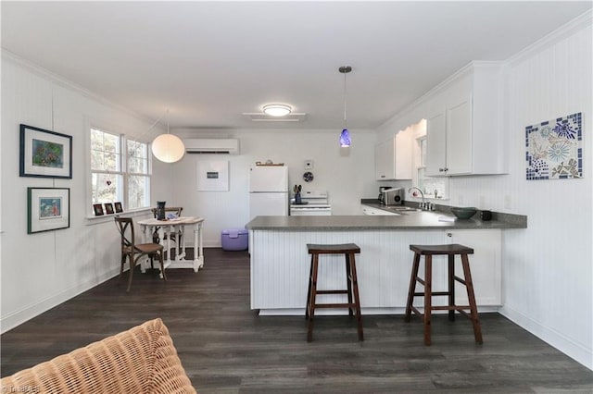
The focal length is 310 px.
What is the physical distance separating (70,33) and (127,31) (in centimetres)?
44

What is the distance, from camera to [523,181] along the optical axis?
2713mm

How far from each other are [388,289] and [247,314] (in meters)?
1.35

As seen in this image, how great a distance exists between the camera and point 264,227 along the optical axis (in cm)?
278

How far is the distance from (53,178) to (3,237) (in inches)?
30.6

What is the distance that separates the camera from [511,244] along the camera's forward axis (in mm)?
2836

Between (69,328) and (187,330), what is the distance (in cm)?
103

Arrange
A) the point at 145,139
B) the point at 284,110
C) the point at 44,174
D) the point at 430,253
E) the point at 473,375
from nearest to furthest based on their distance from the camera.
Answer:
1. the point at 473,375
2. the point at 430,253
3. the point at 44,174
4. the point at 284,110
5. the point at 145,139

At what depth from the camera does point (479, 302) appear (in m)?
2.89

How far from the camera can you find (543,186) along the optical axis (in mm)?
2494

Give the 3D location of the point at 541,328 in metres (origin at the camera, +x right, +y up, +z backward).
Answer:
(1.95, -1.05, -2.49)

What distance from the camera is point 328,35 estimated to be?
7.74 ft

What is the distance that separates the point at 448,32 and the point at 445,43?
20cm

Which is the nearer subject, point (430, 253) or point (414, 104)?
point (430, 253)

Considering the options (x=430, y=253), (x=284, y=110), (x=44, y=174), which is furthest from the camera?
(x=284, y=110)

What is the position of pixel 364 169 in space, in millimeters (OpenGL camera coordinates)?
(1373, 551, -6297)

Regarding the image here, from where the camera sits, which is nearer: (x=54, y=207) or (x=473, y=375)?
(x=473, y=375)

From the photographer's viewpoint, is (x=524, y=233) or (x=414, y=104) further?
(x=414, y=104)

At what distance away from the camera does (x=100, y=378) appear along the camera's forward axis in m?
0.86

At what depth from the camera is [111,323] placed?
2807 mm

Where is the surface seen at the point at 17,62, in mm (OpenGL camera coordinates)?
(-2480, 1197, -2773)

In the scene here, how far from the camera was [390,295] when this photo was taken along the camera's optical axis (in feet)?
9.65

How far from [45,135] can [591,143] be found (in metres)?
4.59
